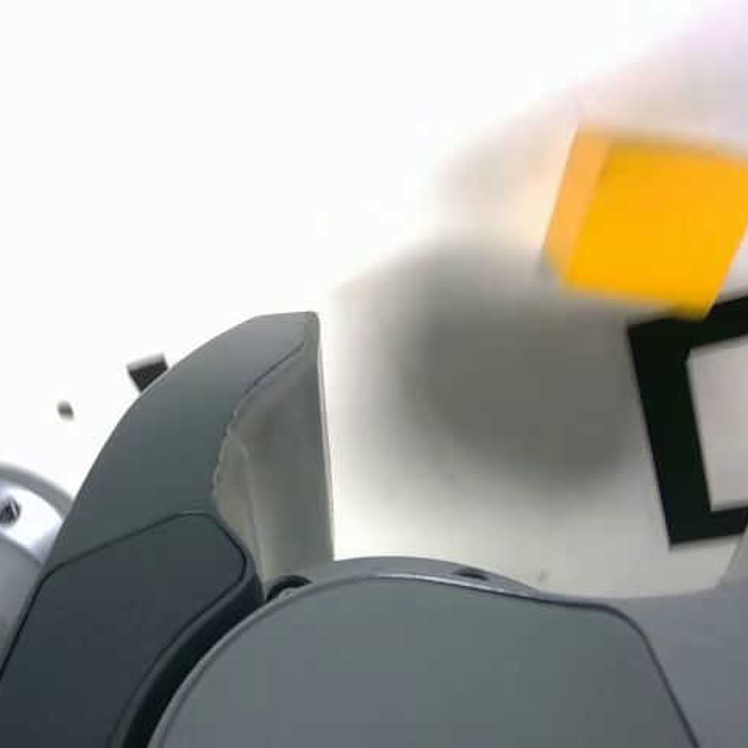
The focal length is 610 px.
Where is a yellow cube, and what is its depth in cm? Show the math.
Position in the image: (653, 214)
Opposite edges: (558, 198), (740, 239)
Size in the image = √((740 − 558)² + (239 − 198)²) = 187 px
True size ≈ 5.0 cm
Depth = focal length × true size ÷ size in the image = 610 × 5.0 ÷ 187 = 16.3 cm
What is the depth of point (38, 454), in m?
0.293
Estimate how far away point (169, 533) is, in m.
0.072
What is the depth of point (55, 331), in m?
0.258
